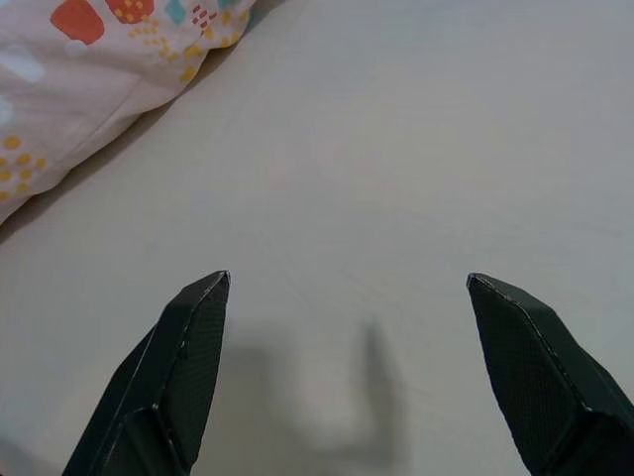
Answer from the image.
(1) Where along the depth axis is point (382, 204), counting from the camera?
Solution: 24.1 cm.
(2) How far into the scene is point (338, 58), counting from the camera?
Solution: 37.1 cm.
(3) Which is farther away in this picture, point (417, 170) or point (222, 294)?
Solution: Point (417, 170).
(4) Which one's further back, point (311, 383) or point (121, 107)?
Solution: Point (121, 107).
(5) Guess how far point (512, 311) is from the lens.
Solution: 8.7 cm.
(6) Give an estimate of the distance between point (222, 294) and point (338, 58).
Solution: 32.1 cm.
